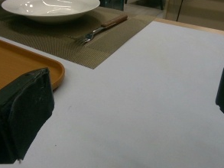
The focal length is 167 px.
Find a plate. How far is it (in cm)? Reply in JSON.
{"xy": [50, 4], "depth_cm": 44.5}
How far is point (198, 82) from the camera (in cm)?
22.2
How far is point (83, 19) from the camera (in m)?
0.405
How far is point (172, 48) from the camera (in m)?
0.304
